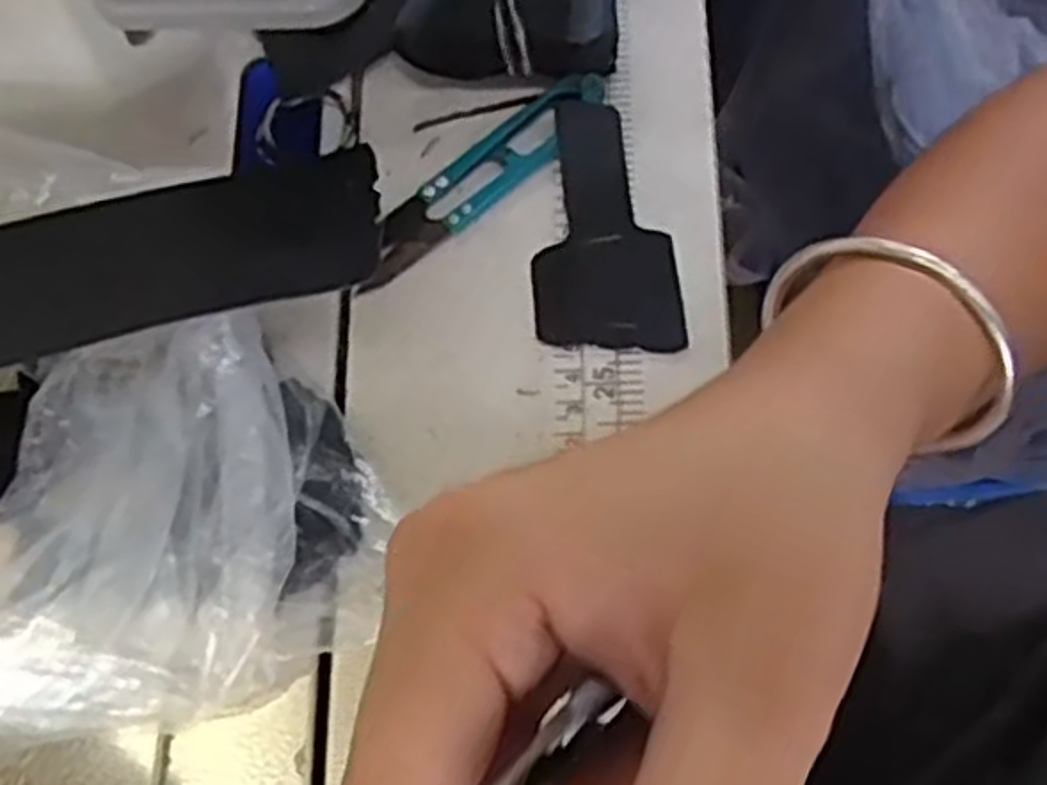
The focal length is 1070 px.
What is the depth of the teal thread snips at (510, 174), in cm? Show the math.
Endpoints: (359, 289), (606, 93)
Actual size ≈ 10.0 cm
Size in the image = √((606 − 359)² + (289 − 93)²) = 315 px
Depth = focal length × actual size ÷ size in the image = 1070 × 10.0 ÷ 315 = 34.0 cm
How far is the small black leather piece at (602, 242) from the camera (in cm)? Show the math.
Endpoints: (606, 104), (606, 350)
Actual size ≈ 7.7 cm
Size in the image = 350 − 104 = 246 px
Depth = focal length × actual size ÷ size in the image = 1070 × 7.7 ÷ 246 = 33.5 cm
